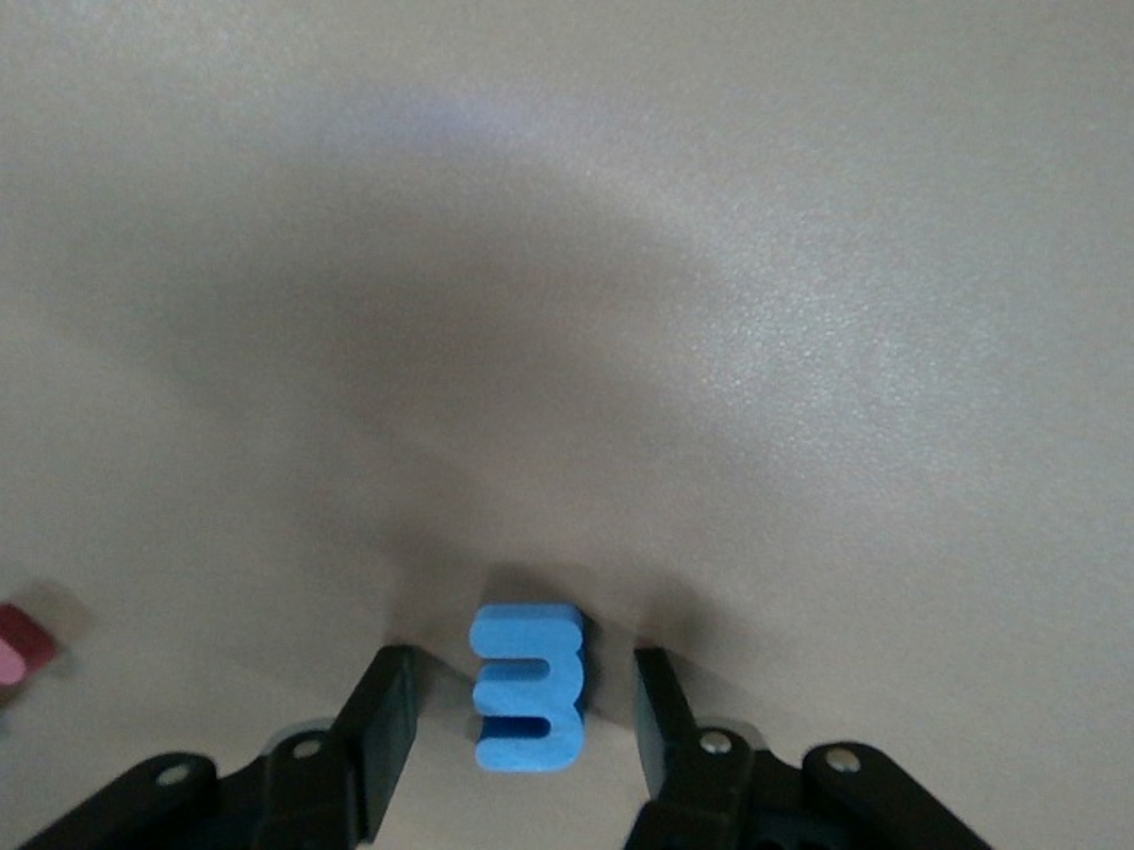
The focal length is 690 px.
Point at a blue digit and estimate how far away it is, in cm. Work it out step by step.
Location: (525, 695)
Opposite edges: (527, 604), (527, 771)
Apparent span = 771 − 604 = 167 px
Physical span ≈ 3.6 cm
Distance = focal length × physical span ÷ apparent span = 690 × 3.6 ÷ 167 = 14.9 cm
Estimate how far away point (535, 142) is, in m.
0.130
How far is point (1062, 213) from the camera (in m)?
0.130
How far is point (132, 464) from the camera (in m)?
0.142
